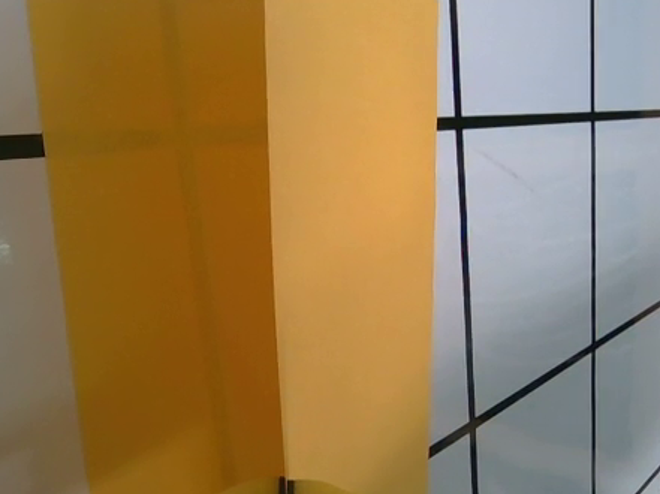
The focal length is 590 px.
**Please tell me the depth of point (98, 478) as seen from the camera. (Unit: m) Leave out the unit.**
0.107

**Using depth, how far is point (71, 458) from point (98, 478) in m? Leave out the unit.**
0.007

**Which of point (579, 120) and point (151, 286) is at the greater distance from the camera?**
point (579, 120)

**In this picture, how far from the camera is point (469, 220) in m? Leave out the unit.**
0.196

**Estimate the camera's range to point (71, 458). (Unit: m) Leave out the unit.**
0.104

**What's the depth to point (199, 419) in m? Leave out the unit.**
0.124

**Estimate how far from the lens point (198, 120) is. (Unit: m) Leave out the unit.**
0.122

